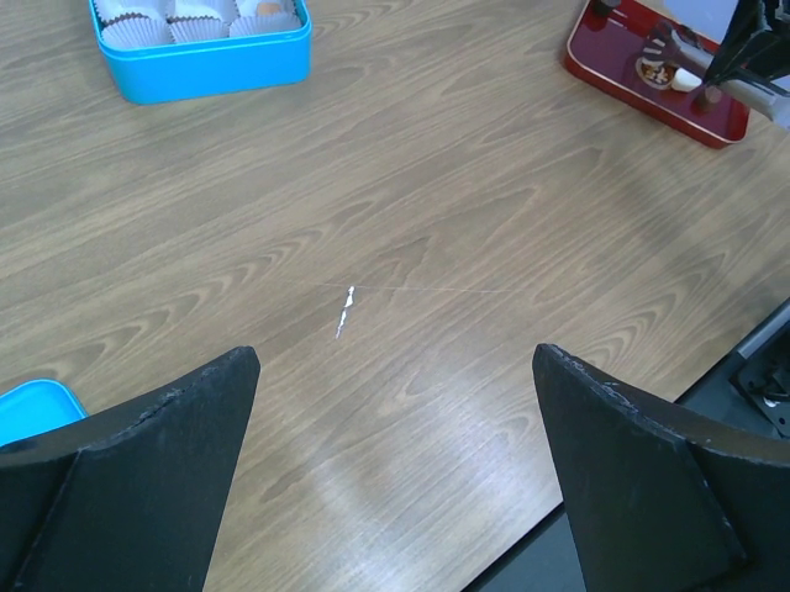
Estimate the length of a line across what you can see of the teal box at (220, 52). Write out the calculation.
Real size ~ 17.8 cm
Endpoints: (103, 52), (310, 52)
Apparent size = 310 - 103 = 207 px
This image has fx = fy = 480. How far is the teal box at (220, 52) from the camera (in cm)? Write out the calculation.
Distance from the camera = focal length * real size / apparent size = 480 * 17.8 / 207 = 41.3 cm
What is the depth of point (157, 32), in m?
0.44
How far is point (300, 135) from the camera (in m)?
0.47
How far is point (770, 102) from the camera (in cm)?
44.7
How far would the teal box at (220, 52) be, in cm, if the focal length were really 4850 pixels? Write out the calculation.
Distance from the camera = focal length * real size / apparent size = 4850 * 17.8 / 207 = 417.1 cm
